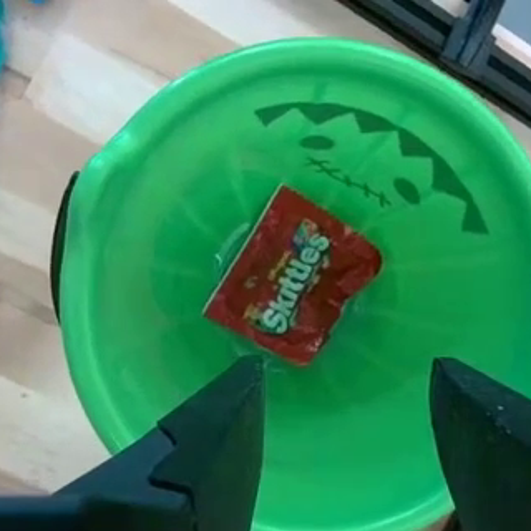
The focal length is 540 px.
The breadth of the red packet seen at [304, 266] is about 2.5 in.
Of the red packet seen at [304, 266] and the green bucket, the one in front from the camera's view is the green bucket.
